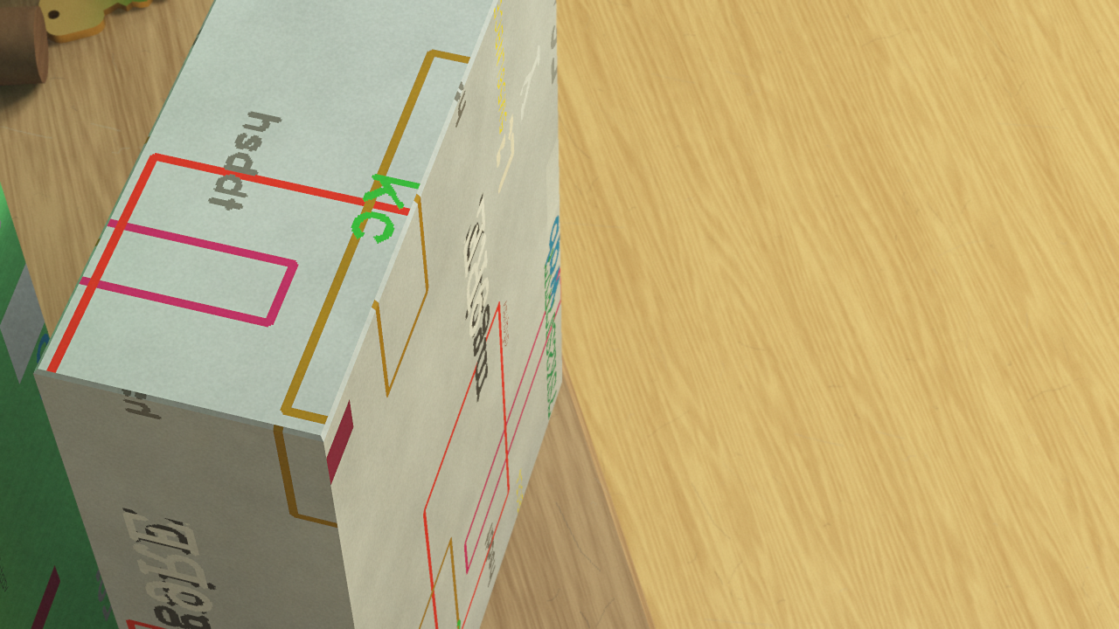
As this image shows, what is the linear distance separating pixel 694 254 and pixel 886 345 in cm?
13.1

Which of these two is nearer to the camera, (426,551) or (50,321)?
(426,551)

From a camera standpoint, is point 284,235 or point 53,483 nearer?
point 284,235

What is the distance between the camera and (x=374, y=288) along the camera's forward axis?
18.77 inches

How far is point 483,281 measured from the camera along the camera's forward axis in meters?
0.572

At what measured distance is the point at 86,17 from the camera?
79.9 cm

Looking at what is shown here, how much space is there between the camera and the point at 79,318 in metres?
0.473

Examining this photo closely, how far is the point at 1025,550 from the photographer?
137.6cm

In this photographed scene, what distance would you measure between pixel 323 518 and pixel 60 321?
6.4 cm

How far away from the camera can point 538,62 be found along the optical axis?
57.9 centimetres

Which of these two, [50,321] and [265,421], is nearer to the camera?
[265,421]

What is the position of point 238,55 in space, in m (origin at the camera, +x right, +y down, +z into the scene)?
(-0.067, -0.054, 0.512)

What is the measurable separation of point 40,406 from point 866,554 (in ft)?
2.868

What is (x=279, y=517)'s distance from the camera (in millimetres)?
487

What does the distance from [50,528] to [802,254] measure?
3.145ft

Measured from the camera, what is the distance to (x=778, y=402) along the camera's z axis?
1435 mm

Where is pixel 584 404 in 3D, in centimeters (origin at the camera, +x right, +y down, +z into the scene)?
(1.5, 5.3, 143.6)
